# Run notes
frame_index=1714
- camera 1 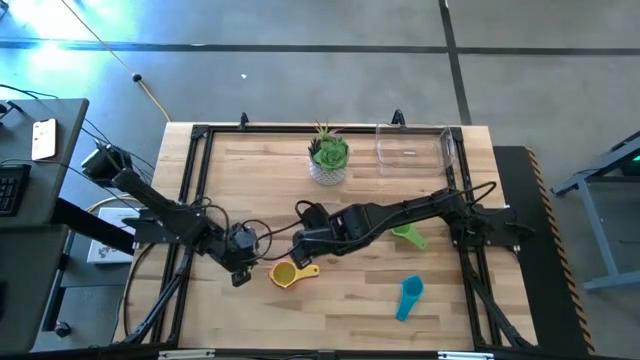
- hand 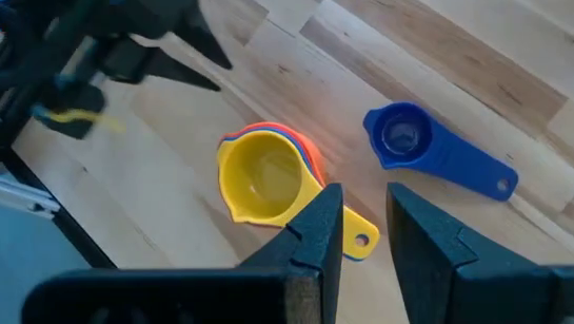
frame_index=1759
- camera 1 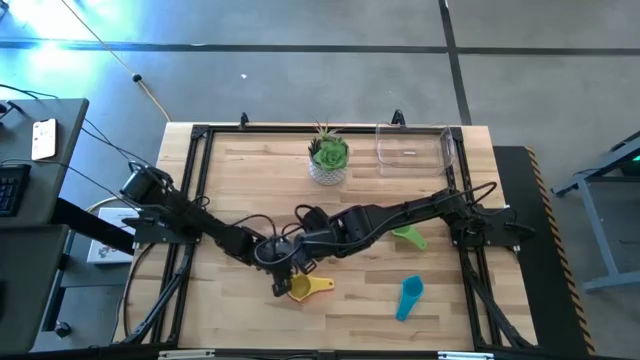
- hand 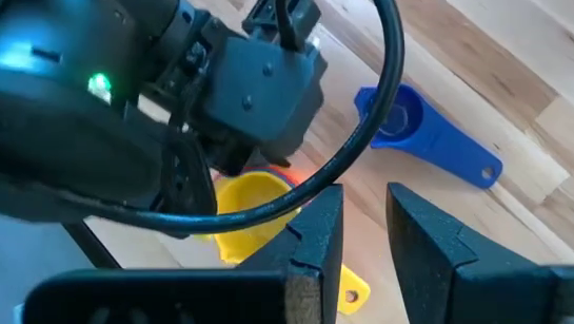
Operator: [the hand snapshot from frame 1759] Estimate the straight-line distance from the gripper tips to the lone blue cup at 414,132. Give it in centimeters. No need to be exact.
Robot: 18 cm away.
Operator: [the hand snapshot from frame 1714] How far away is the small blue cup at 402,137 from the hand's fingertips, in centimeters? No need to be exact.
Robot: It's 20 cm.
